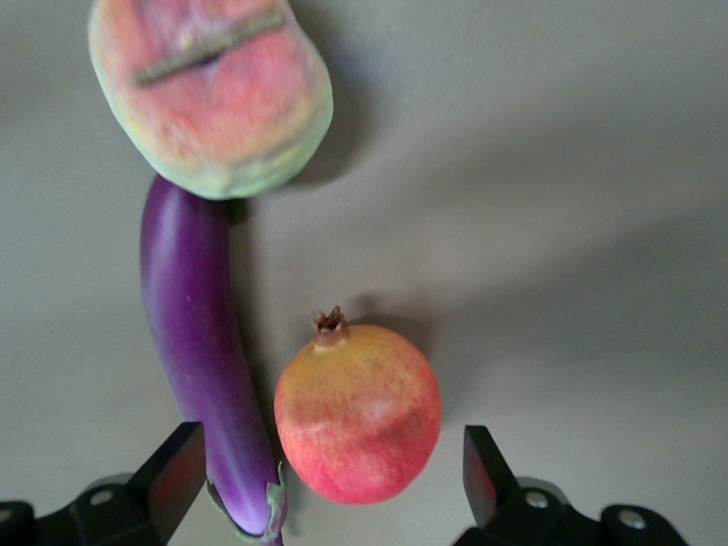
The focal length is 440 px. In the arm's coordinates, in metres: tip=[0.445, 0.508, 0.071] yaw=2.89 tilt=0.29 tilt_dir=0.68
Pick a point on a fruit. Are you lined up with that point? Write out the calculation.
Fruit: at (357, 397)
Where the gripper would land: (341, 425)
Gap right in the picture ≈ 0.006 m
Gap up in the picture ≈ 0.009 m
Picture right, in the arm's axes = (cos(yaw), sin(yaw)) = (cos(2.89), sin(2.89)) = (-0.969, 0.249)
Picture up, in the arm's axes = (-sin(yaw), cos(yaw)) = (-0.249, -0.969)
Move = gap right × picture right + gap up × picture up = 0.006 × (-0.969, 0.249) + 0.009 × (-0.249, -0.969) = (-0.008, -0.007) m
Target = tip + move = (0.445, 0.508) + (-0.008, -0.007) = (0.437, 0.501) m
Length of the move = √((-0.008)² + (-0.007)²) = 0.011 m
Lined up (within 0.02 m)? 0.011 < 0.02, so yes
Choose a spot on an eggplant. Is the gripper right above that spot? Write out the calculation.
Eggplant: at (185, 250)
Where the gripper would land: (341, 425)
Gap right in the picture ≈ -0.075 m
Gap up in the picture ≈ 0.057 m
Picture right, in the arm's axes = (cos(yaw), sin(yaw)) = (cos(2.89), sin(2.89)) = (-0.969, 0.249)
Picture up, in the arm's axes = (-sin(yaw), cos(yaw)) = (-0.249, -0.969)
Move = gap right × picture right + gap up × picture up = -0.075 × (-0.969, 0.249) + 0.057 × (-0.249, -0.969) = (0.058, -0.074) m
Target = tip + move = (0.445, 0.508) + (0.058, -0.074) = (0.503, 0.434) m
Length of the move = √(0.058² + (-0.074)²) = 0.094 m
Lined up (within 0.02 m)? 0.094 ≥ 0.02, so no
